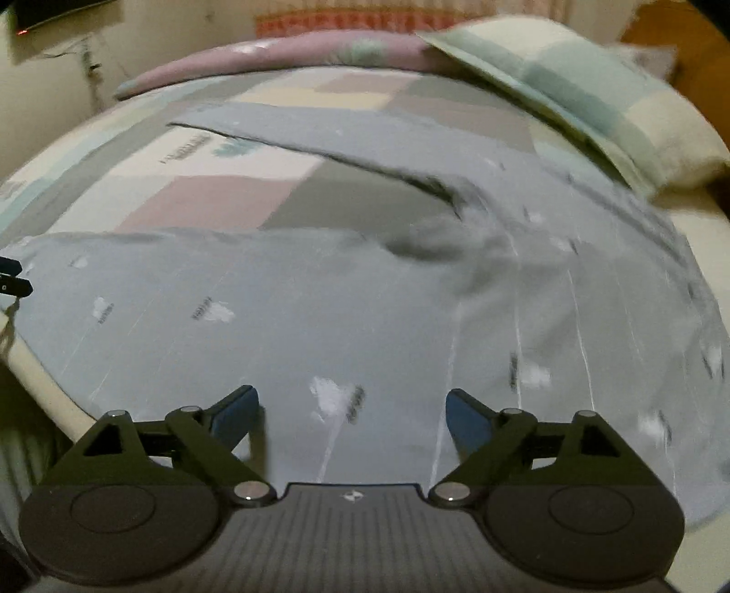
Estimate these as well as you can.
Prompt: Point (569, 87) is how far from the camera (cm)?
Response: 39.6 centimetres

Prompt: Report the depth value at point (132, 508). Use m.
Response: 0.043 metres

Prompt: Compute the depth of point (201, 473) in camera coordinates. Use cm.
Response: 6.3 centimetres

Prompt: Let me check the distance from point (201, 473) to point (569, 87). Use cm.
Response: 66.5 centimetres

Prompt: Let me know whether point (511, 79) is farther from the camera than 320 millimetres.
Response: yes

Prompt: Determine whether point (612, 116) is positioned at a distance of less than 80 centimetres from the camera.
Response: yes

